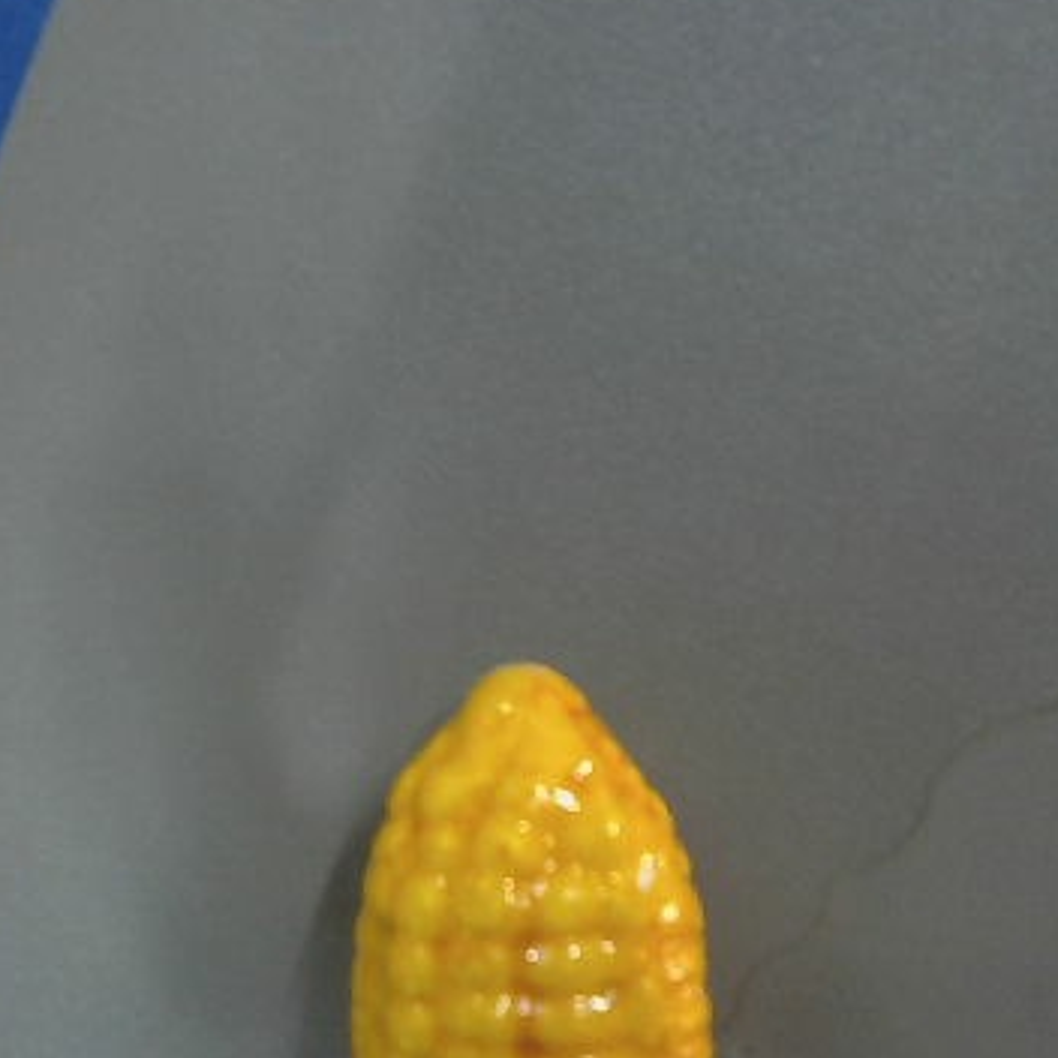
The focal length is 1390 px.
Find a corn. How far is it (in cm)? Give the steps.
Location: (530, 954)
Opposite edges: (356, 958), (704, 958)
Span in the image = 704 − 356 = 348 px
Real span ≈ 3.3 cm
Depth = focal length × real span / span in the image = 1390 × 3.3 / 348 = 13.2 cm
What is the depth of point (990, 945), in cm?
15.5
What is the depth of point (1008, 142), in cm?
14.6
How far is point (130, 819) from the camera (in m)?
0.16
